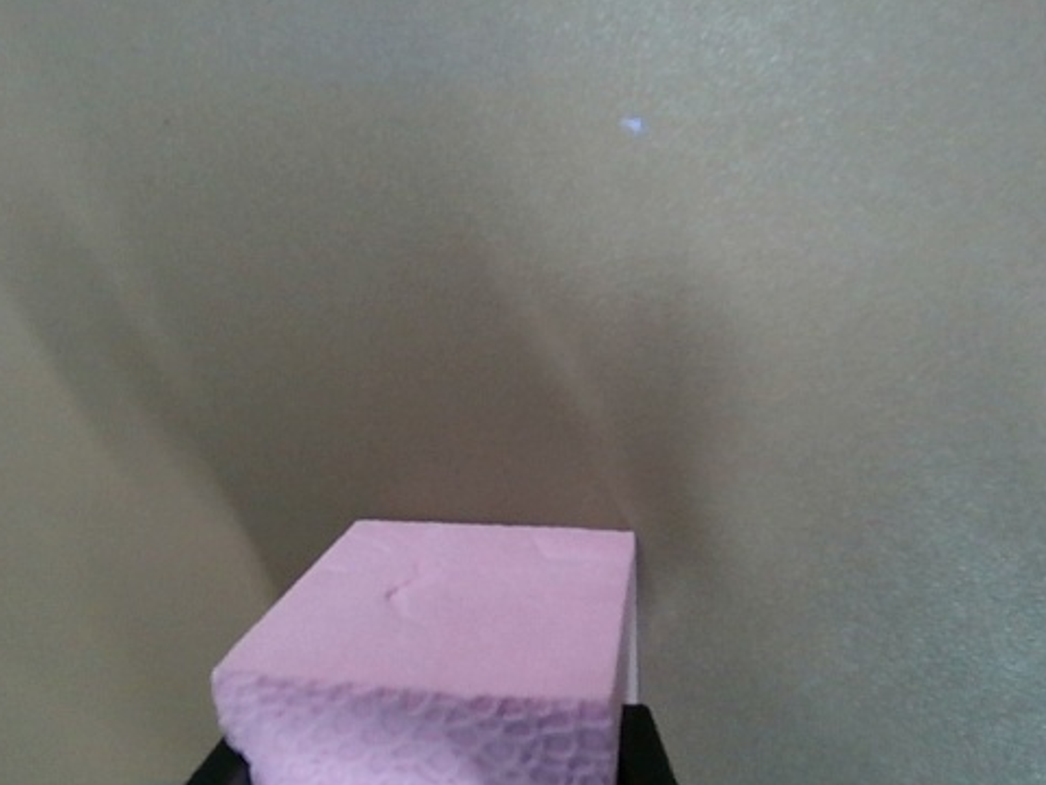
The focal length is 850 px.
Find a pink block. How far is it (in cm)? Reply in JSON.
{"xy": [419, 707], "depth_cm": 12.2}
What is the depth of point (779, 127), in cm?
14.5
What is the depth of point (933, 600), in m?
0.159
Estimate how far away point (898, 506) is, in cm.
15.6
